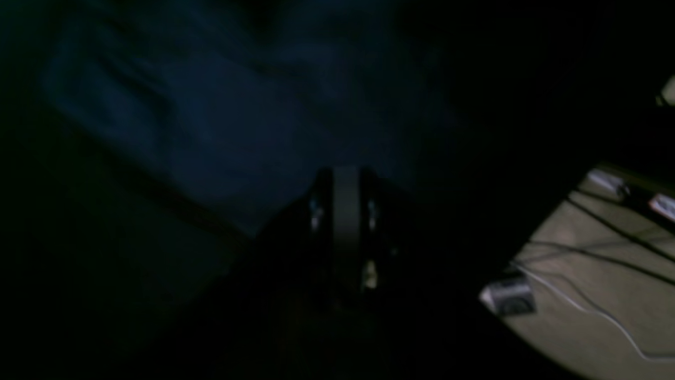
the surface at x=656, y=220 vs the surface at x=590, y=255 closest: The surface at x=656, y=220.
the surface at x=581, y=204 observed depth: 0.731 meters.
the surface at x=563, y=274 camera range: 0.768 meters.
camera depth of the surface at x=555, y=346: 0.809 meters.
